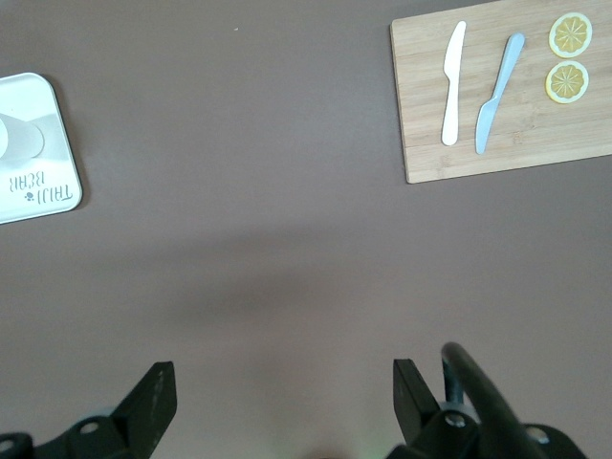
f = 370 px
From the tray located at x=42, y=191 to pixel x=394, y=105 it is 0.591 metres.
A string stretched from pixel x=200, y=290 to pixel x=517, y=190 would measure 0.539 metres.
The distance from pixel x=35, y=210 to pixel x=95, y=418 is 0.650 metres.
